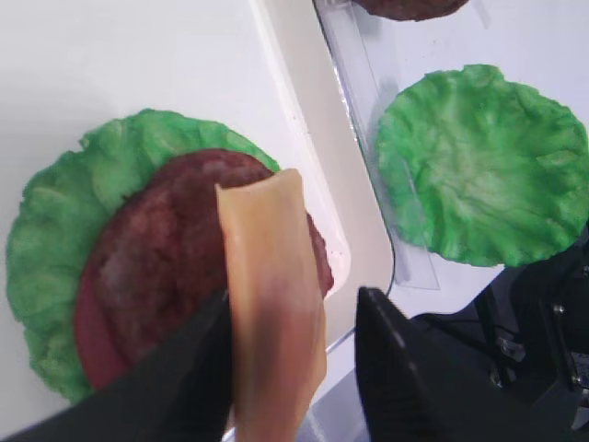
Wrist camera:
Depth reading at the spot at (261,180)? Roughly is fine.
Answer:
17 centimetres
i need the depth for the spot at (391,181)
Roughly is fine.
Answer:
26 centimetres
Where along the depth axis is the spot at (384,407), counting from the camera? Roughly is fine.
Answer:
9 centimetres
